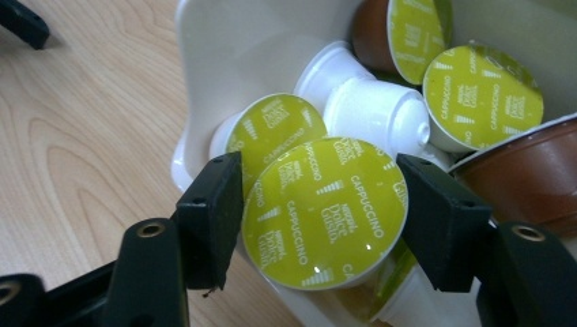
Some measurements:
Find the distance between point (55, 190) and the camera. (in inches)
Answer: 6.4 inches.
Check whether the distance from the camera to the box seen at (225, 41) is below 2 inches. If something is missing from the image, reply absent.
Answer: No.
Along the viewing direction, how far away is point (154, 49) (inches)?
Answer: 9.5 inches.
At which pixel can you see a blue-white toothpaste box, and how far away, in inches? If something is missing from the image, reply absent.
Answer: absent
